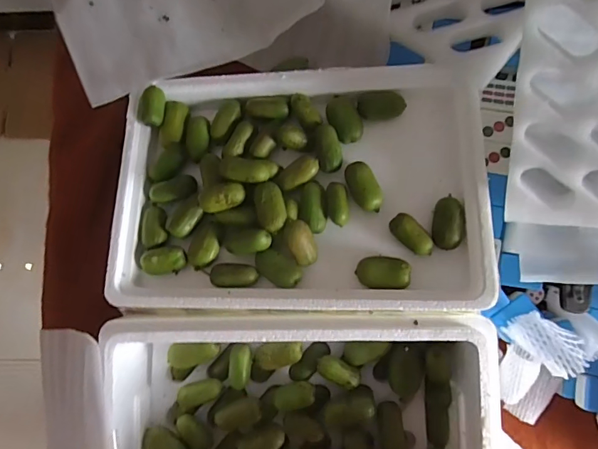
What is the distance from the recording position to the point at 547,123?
13.22 inches

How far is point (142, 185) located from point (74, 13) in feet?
0.664

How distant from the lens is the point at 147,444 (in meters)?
0.418

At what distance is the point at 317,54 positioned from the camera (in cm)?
49.2

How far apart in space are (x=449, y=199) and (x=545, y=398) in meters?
0.227

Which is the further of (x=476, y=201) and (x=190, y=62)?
(x=190, y=62)

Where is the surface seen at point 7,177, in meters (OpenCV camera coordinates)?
(-0.737, -0.118, 1.132)

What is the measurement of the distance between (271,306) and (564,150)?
26.4 cm

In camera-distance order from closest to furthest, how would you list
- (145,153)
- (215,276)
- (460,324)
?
(460,324)
(215,276)
(145,153)

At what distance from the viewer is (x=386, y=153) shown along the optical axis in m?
0.441

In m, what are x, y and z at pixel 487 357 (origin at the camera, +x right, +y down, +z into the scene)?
(0.155, 0.109, 0.367)

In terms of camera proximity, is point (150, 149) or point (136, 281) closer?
point (136, 281)

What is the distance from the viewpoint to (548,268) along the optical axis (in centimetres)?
39.9

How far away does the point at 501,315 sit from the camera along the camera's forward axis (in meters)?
0.428

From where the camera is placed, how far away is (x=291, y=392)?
42.3 cm

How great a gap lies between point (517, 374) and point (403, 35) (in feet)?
1.107

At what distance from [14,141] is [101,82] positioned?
84.9 centimetres

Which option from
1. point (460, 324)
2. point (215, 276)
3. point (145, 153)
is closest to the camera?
point (460, 324)

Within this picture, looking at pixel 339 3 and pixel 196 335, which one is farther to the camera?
pixel 339 3

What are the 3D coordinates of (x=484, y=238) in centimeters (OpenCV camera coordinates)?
(15.8, 1.2, 38.0)

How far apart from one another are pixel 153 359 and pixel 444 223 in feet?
1.019

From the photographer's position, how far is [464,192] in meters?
0.401

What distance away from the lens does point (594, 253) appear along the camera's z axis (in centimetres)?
38.7
